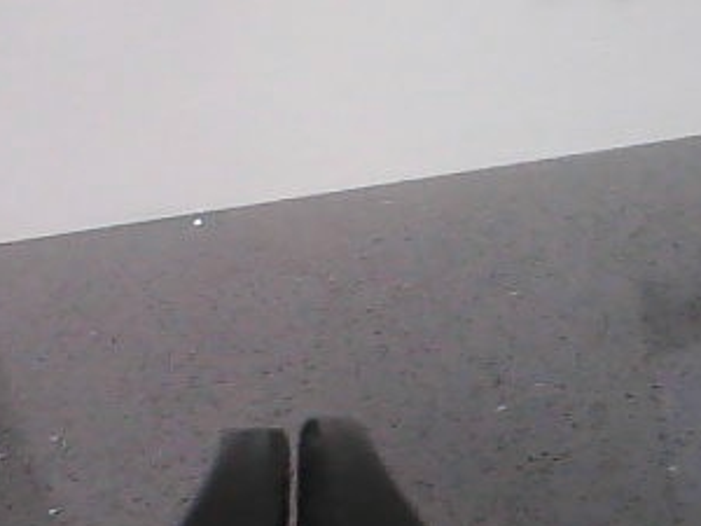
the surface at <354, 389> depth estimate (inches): 17
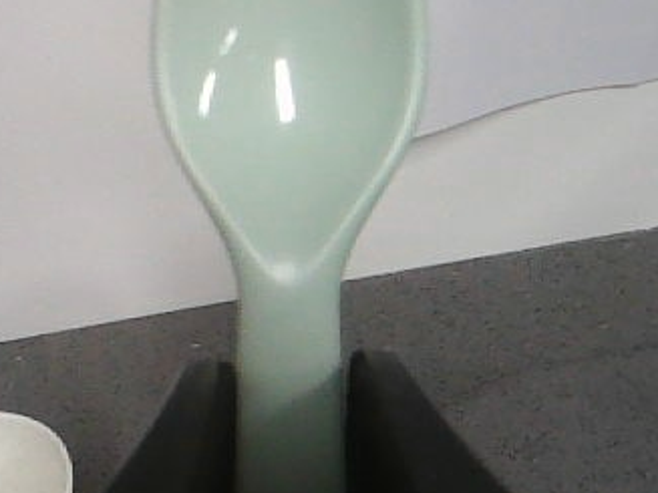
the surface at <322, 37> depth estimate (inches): 5
